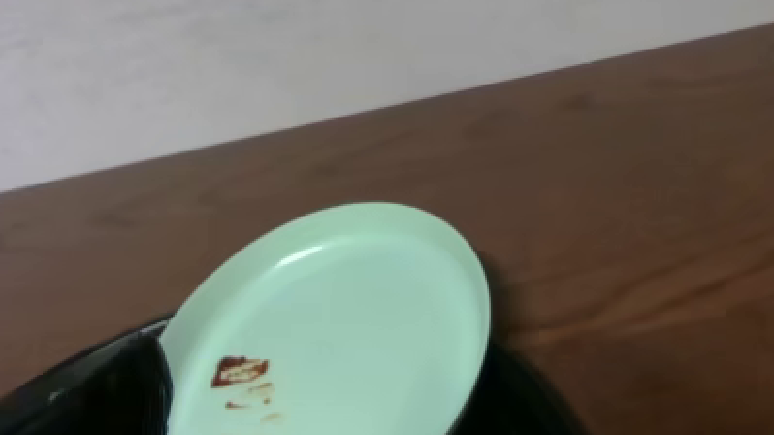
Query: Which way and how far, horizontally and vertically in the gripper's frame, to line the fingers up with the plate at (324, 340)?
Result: 7.6 centimeters to the left and 14.5 centimeters down
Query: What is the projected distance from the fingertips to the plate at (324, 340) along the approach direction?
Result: 18.2 centimeters
